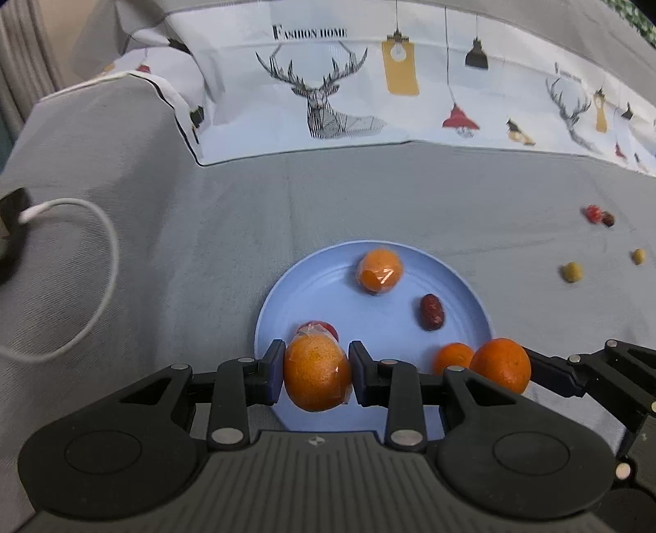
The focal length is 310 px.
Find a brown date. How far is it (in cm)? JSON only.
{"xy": [431, 313], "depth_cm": 24.6}
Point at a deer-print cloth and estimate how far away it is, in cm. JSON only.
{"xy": [369, 82], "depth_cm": 43.9}
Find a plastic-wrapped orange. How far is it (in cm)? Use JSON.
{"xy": [317, 375], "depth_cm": 11.7}
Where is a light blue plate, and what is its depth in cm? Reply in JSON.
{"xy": [312, 283], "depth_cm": 26.7}
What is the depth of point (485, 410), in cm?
6.4
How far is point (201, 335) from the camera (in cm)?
25.1
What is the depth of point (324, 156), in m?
0.402
